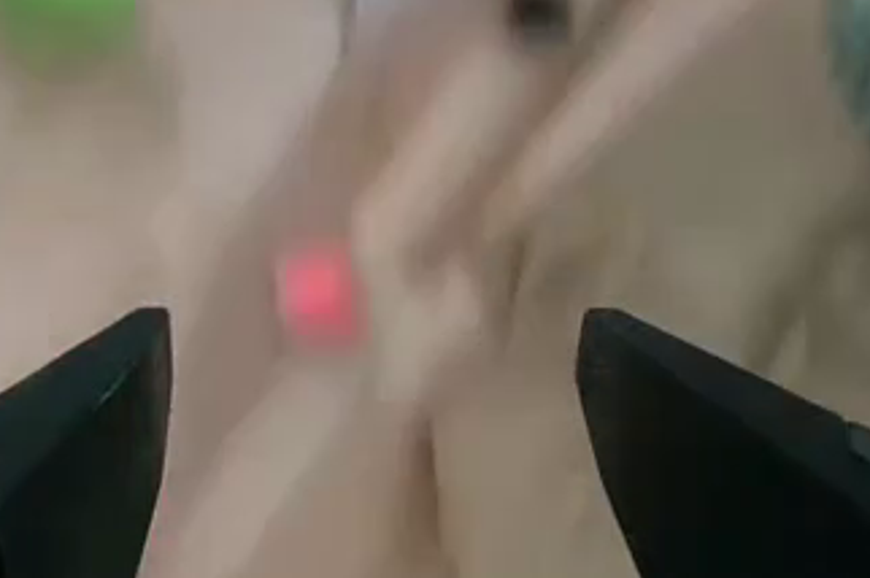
Q: Depth to the pink ball at (317, 271), please.
A. 33.1 centimeters
B. 66.4 centimeters
A: A.
Q: 5 centimeters: is the pink ball at (317, 271) wider than that?
A. No
B. Yes
A: A.
